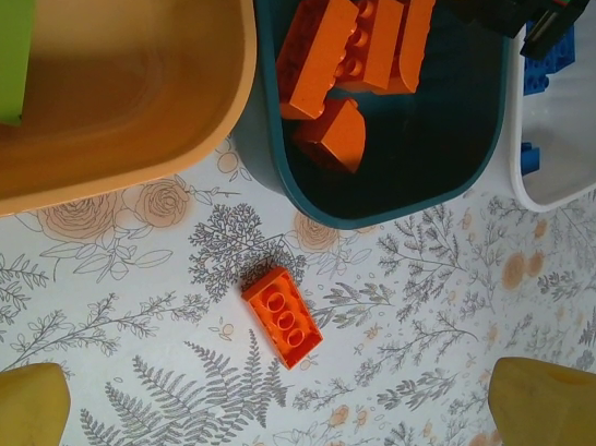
[request] Is the gripper located left or right of the orange brick at (323, 24) in the camera view?
[reply] left
[request] How should the dark teal bowl at (432, 136) be displaced, using the camera's left/right, up/down and forward/back directions, so that it sits where the orange brick at (323, 24) is? Give it in meters. No need to be exact. Use signs: + is left and up and forward.
[reply] [+0.08, +0.04, -0.07]
